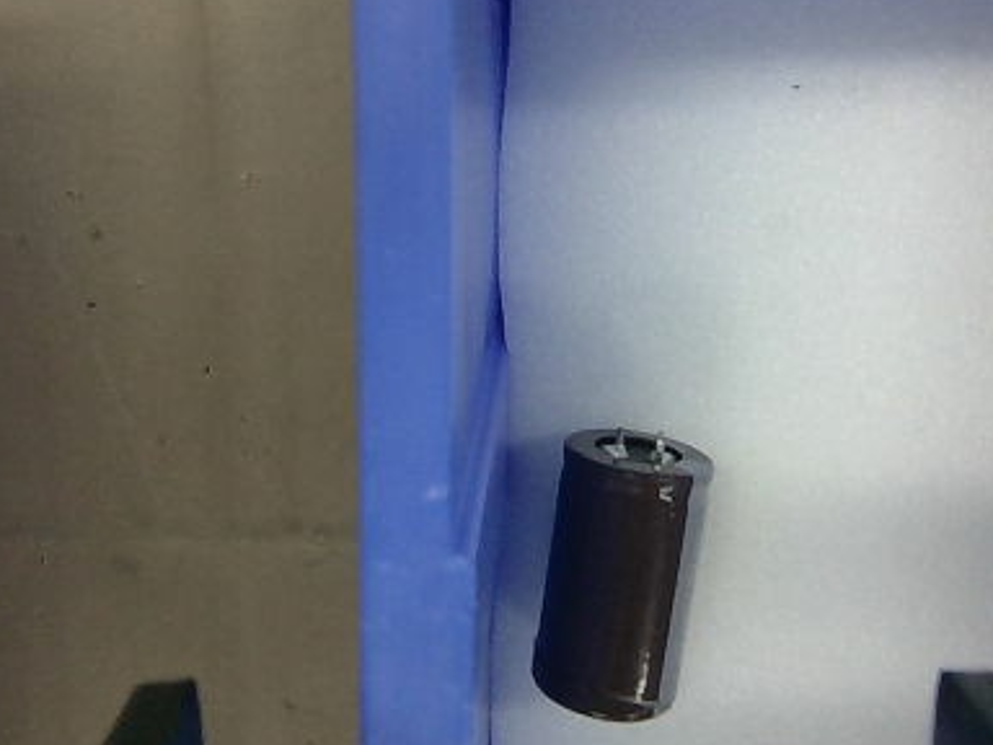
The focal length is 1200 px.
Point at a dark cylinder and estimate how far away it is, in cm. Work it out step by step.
Location: (632, 487)
Endpoints: (594, 714), (642, 434)
Size in pixels = sqrt((642 - 594)^2 + (714 - 434)^2) = 284 px
Physical size ≈ 5.5 cm
Depth = focal length * physical size / size in pixels = 1200 * 5.5 / 284 = 23.2 cm
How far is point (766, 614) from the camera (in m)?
0.258
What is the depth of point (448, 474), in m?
0.142
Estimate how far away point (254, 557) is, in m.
0.291
